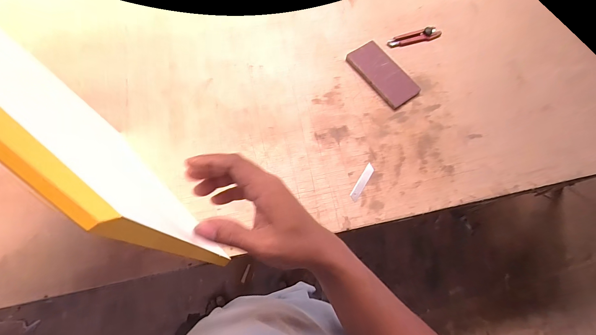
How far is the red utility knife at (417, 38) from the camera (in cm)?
77.0
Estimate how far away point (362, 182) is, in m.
0.620
